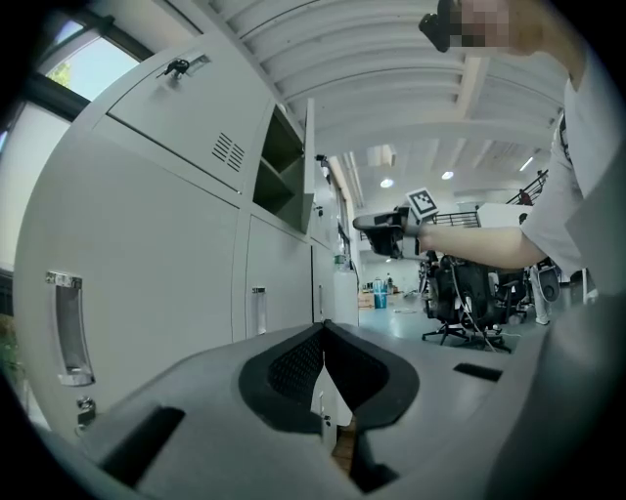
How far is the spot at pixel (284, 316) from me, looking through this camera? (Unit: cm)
35.0
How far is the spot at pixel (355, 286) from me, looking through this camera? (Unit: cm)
117.9
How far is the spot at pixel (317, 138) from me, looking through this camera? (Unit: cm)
147.3
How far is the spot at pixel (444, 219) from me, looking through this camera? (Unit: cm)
481.7
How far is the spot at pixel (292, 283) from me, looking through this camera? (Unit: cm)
40.6
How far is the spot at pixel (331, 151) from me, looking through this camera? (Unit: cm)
151.5
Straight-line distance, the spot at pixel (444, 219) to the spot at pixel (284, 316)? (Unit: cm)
700.7
